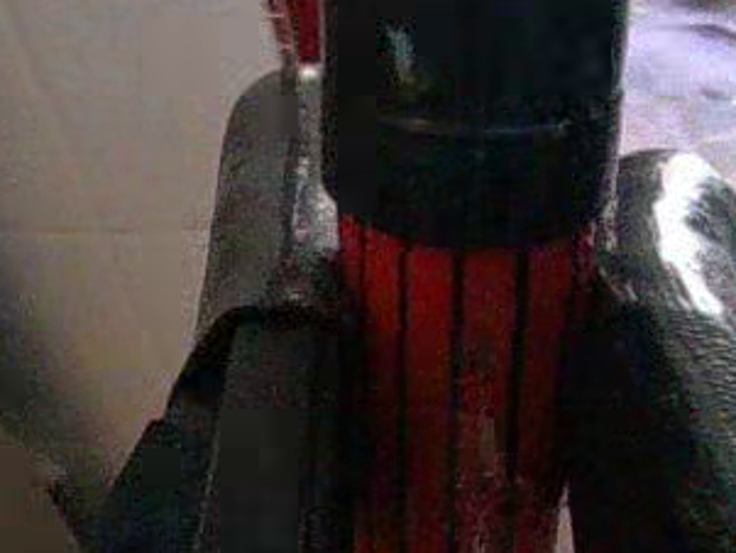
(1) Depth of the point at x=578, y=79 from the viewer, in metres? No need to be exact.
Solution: 0.06 m, roughly.
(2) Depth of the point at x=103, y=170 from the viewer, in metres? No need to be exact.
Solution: 0.68 m, roughly.
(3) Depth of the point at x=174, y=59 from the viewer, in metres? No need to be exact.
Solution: 0.59 m, roughly.
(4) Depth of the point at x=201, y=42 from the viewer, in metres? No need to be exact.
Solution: 0.58 m, roughly.
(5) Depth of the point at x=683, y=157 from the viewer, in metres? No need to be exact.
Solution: 0.10 m, roughly.
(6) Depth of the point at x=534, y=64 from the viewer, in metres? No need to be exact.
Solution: 0.06 m, roughly.
